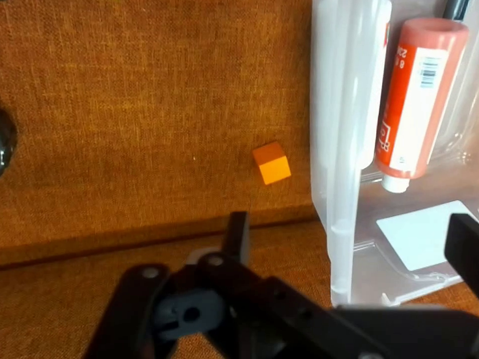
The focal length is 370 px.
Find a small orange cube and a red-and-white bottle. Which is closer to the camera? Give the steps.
Small orange cube: pixel (273, 166), depth ≈ 34.6 cm
Red-and-white bottle: pixel (419, 105), depth ≈ 30.2 cm
Comparison: 30.2 < 34.6
Closer to the camera: red-and-white bottle
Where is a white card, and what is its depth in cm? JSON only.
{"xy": [421, 237], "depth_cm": 37.3}
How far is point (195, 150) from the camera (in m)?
0.32
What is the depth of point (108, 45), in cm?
25.4
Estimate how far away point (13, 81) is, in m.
0.25
